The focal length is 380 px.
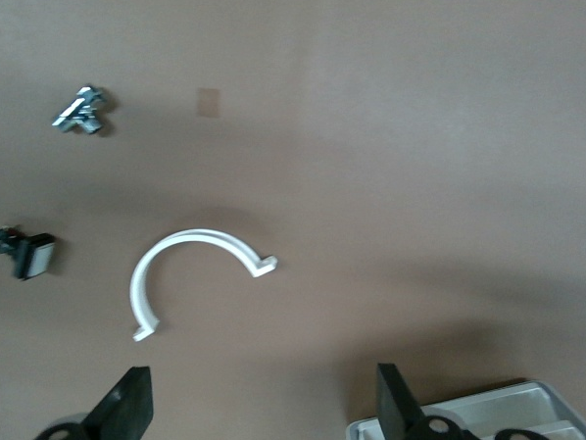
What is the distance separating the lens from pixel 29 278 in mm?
458

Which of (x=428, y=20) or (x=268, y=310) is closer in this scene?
(x=428, y=20)

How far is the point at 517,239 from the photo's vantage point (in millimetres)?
463

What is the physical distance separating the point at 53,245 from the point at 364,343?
1.330ft

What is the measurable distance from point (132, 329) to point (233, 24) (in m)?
0.382

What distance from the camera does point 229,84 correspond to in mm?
403

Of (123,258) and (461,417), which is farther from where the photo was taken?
(461,417)

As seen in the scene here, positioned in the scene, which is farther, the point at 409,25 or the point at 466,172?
the point at 466,172

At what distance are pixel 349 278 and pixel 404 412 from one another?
1.179 ft

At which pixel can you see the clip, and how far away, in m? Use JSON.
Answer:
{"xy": [196, 235], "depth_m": 0.435}

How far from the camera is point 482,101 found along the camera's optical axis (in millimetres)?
415

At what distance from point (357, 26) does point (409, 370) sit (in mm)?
432

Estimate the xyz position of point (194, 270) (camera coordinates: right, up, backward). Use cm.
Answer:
(-12.1, -6.3, -46.2)

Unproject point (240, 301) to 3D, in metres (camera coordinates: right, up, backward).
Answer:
(-0.066, -0.103, -0.475)

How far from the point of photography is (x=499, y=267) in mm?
472

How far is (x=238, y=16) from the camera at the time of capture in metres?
0.385

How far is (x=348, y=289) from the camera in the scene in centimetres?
47.5

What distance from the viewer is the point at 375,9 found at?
38.6 cm
